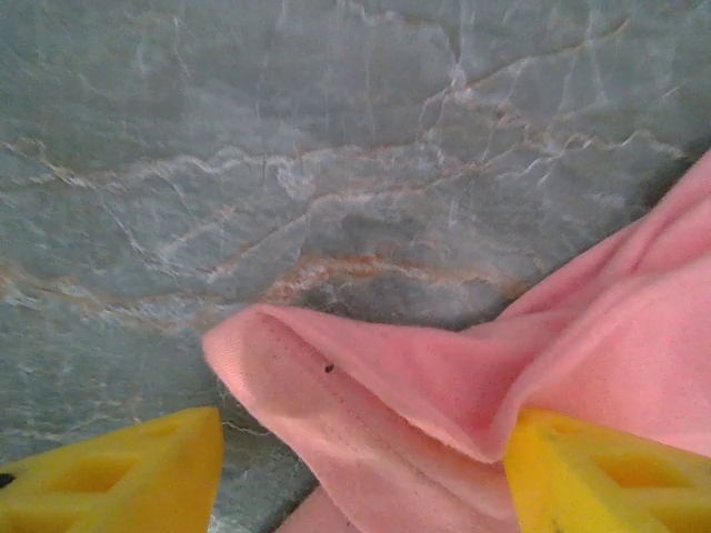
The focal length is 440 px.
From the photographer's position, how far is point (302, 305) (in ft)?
0.36

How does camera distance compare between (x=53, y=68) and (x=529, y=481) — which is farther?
(x=53, y=68)

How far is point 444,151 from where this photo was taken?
0.11 metres

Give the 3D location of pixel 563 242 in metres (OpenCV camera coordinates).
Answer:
(0.051, -0.005, 0.108)

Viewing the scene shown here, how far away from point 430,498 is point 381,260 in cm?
5.6

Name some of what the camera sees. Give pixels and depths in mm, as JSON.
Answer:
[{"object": "pink t-shirt", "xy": [422, 389], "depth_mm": 98}]

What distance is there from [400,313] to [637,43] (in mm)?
90

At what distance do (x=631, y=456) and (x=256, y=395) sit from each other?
0.07 m

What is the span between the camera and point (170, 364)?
10.9 centimetres

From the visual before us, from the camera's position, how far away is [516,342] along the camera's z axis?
0.10 m

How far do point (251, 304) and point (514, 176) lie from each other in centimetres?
7.3

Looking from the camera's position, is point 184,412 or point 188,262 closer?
point 184,412

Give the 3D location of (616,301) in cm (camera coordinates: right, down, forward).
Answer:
(5.7, 0.9, 9.7)

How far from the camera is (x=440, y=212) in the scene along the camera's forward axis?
10.8 centimetres

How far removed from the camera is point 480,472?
0.320 ft

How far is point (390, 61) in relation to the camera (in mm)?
108

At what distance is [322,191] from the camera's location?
0.356 ft
